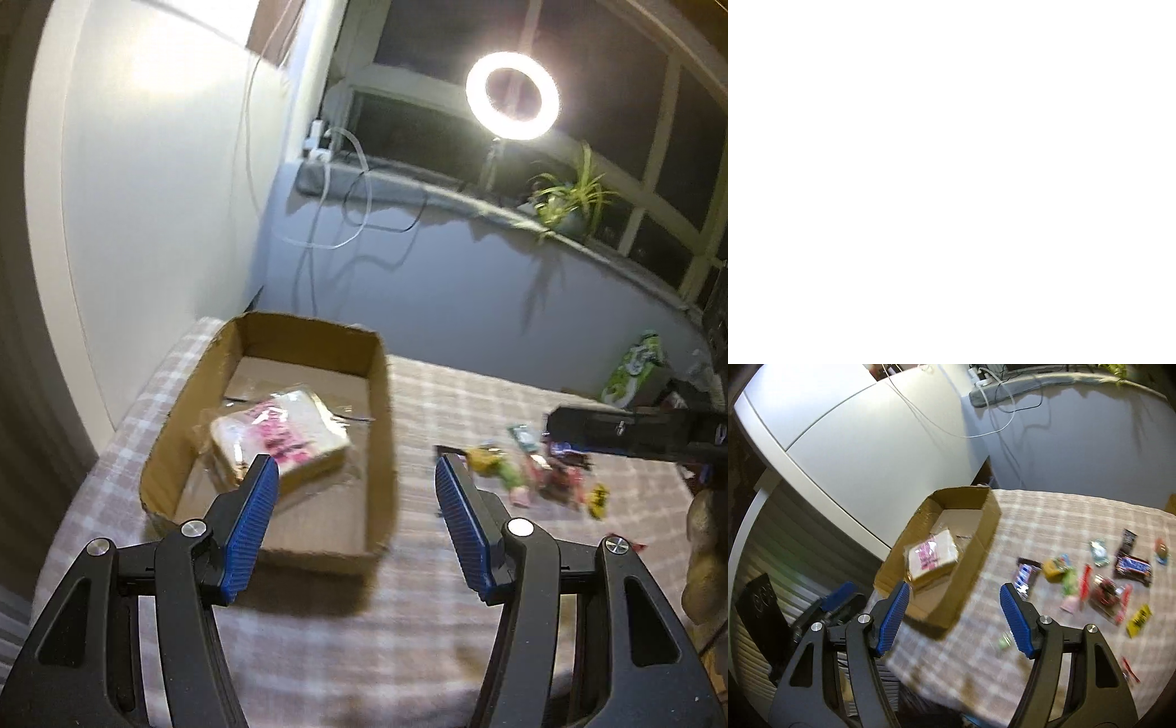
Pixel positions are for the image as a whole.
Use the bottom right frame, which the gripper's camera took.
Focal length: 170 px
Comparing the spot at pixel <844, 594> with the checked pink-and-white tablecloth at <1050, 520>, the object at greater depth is the checked pink-and-white tablecloth at <1050, 520>.
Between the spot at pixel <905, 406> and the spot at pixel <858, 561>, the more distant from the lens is the spot at pixel <858, 561>.
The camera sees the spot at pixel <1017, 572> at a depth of 0.240 metres.
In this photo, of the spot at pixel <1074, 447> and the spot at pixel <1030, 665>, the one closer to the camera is the spot at pixel <1030, 665>.
